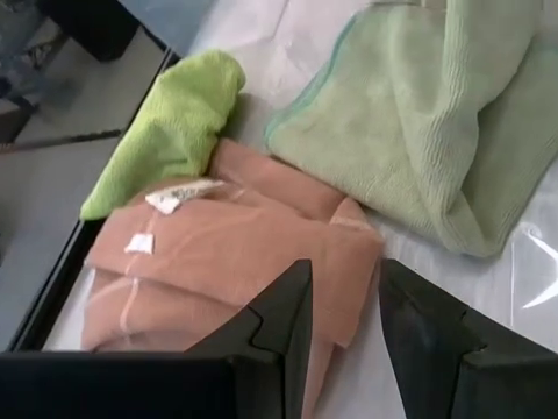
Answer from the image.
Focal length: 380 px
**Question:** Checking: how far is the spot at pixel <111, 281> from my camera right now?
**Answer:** 12 inches

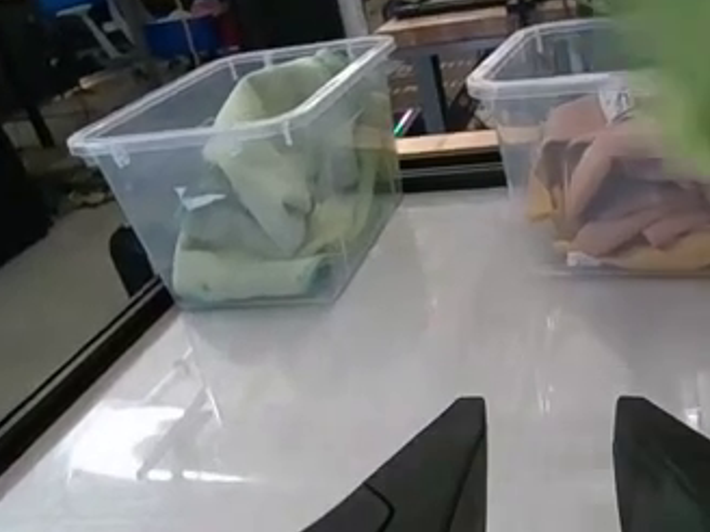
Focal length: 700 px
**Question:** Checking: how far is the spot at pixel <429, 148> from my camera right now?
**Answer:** 31 inches

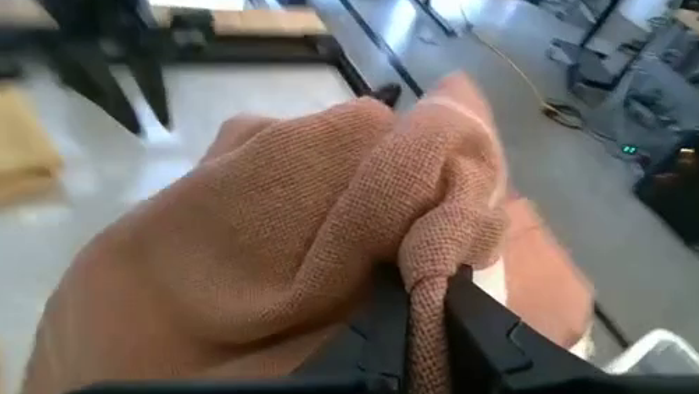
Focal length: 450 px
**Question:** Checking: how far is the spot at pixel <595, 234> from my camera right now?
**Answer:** 88 inches

